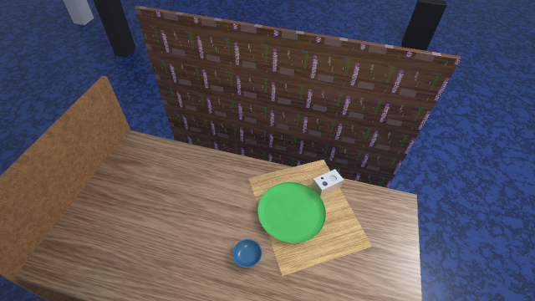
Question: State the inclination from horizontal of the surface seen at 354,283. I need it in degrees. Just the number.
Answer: 0

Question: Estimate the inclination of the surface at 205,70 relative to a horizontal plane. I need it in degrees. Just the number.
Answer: 90

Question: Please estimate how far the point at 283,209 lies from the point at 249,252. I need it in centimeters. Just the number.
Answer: 19

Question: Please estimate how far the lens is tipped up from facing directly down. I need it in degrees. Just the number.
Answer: 40

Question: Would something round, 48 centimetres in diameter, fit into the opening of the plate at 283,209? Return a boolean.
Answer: false

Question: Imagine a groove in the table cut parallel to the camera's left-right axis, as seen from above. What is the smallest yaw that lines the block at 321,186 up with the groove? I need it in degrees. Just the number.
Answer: 28

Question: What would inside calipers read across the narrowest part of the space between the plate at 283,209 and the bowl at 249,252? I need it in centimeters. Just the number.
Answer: 5

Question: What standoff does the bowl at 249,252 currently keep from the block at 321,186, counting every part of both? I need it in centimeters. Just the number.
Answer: 29

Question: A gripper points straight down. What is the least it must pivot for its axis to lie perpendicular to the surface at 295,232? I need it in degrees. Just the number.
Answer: 0

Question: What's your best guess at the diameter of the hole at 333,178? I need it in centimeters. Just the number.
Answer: 3

